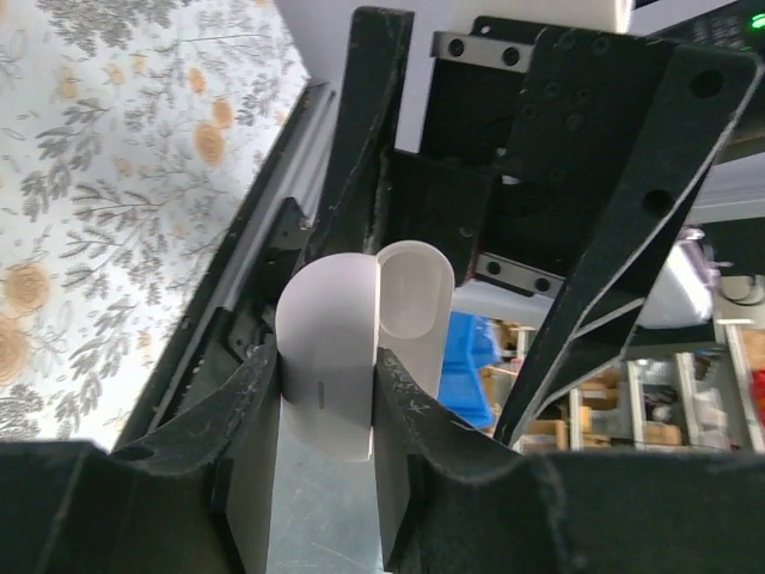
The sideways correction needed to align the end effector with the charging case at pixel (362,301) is one centimetre right.
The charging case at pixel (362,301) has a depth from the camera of twelve centimetres.
